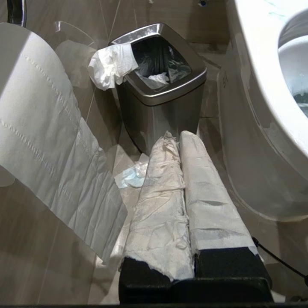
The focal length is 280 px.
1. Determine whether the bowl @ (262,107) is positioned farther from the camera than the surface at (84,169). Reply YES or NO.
YES.
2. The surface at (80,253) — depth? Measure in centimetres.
It's 61.5 centimetres away.
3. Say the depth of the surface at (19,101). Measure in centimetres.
Around 18.8 centimetres.
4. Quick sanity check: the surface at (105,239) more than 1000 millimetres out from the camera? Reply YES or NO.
NO.
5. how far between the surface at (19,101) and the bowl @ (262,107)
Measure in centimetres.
I'd say 36.4 centimetres.
